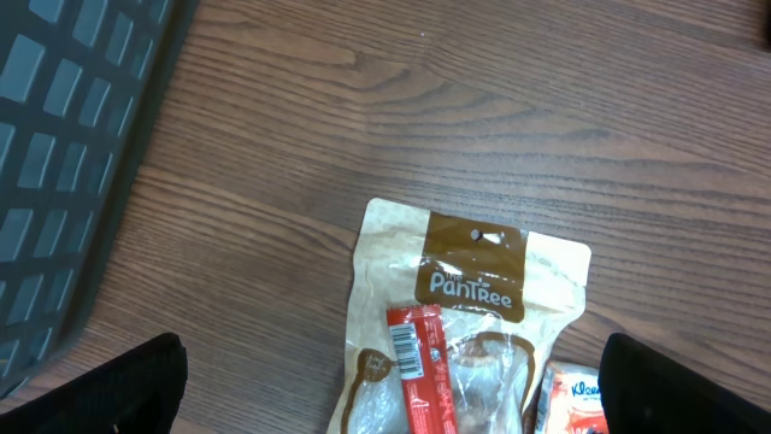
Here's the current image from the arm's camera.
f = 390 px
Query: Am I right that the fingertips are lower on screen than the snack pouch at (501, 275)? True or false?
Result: true
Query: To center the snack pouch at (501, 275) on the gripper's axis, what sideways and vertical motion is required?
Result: right: 7.6cm / down: 7.5cm
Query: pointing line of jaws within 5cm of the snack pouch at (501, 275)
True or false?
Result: false
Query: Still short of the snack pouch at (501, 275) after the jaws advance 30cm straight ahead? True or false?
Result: false
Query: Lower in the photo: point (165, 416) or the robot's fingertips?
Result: point (165, 416)
